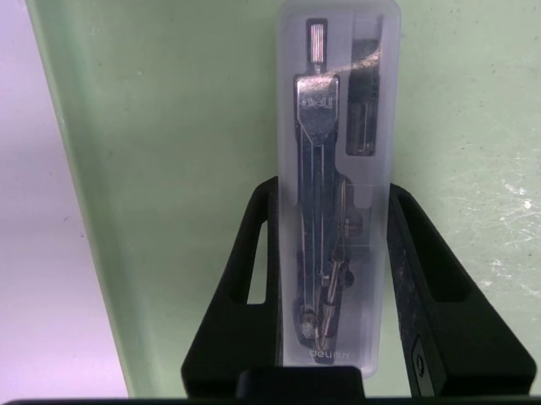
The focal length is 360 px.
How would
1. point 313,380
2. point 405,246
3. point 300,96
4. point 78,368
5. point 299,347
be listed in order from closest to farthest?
point 313,380 → point 405,246 → point 300,96 → point 299,347 → point 78,368

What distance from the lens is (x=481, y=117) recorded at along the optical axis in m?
0.11

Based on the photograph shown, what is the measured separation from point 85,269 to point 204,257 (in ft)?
0.17

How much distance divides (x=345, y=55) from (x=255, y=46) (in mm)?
32

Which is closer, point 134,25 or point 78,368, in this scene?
point 134,25

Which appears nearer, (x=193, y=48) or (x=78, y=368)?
(x=193, y=48)

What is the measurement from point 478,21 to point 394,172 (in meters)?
0.05

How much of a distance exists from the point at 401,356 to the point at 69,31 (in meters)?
0.17

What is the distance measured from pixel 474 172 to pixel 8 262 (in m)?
0.19

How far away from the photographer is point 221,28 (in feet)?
0.39

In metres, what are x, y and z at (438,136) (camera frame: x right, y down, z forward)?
(0.054, -0.021, 0.113)

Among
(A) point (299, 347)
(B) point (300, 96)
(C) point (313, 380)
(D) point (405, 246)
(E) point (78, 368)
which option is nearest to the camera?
(C) point (313, 380)

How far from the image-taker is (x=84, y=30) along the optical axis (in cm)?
12.7

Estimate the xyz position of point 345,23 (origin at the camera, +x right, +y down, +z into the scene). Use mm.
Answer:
(26, -61, 122)

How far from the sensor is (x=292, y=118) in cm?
13.3

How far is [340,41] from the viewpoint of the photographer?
0.407 ft

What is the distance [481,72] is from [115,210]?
137mm

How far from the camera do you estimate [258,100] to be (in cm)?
12.2

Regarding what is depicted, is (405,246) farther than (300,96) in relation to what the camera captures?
No

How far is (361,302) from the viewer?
144mm

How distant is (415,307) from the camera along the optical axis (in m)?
0.10

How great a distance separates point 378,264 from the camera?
140 millimetres

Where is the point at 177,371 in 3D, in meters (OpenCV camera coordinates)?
(-0.040, 0.073, 0.160)
